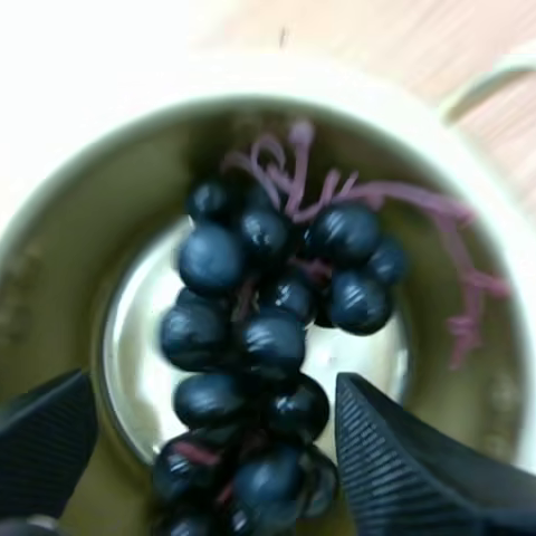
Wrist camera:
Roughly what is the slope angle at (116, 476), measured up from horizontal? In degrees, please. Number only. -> 73
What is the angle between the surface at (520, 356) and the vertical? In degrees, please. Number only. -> 12
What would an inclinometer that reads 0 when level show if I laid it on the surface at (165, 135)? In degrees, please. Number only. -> 78
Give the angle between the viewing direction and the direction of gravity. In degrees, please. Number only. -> 7
